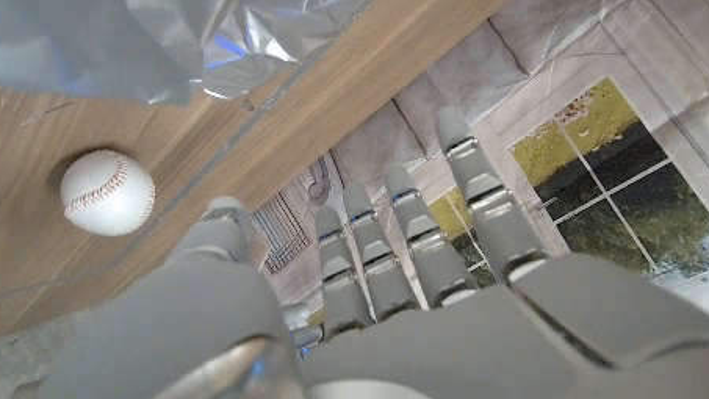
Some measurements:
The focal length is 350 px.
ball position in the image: (x=110, y=193)
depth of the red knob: not visible
